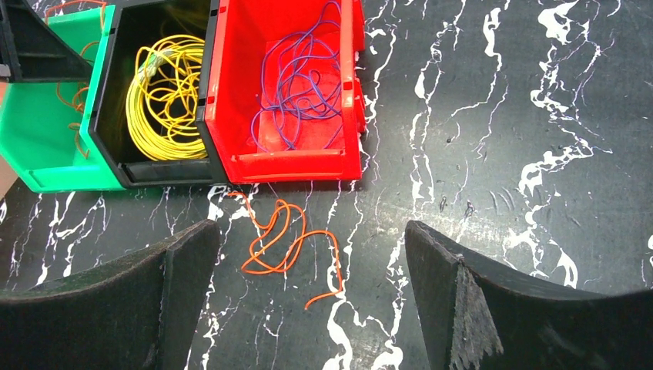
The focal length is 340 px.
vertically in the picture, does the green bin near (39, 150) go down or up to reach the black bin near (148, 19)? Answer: up
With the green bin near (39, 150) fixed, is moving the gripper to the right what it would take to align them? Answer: no
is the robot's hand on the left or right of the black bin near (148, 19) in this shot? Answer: right
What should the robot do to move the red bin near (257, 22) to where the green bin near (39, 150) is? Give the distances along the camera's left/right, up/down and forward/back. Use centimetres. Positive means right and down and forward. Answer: -24.4, 12.6, 2.5
